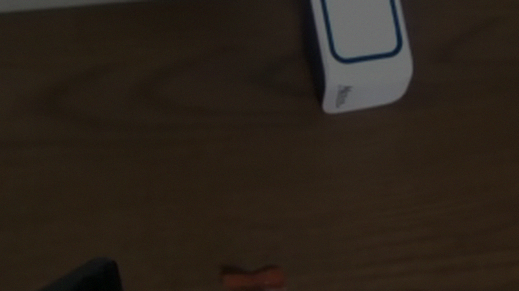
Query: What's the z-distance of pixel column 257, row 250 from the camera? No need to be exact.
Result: ~527 mm
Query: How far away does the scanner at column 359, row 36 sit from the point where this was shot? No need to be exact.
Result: ~531 mm
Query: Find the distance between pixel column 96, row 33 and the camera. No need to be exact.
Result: ~595 mm
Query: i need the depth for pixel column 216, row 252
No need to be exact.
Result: ~524 mm
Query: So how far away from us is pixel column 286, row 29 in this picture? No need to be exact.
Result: ~613 mm
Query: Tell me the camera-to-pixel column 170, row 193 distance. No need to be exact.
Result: ~541 mm
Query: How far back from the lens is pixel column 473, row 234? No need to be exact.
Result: ~544 mm
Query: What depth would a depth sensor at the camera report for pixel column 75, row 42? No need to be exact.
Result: ~590 mm
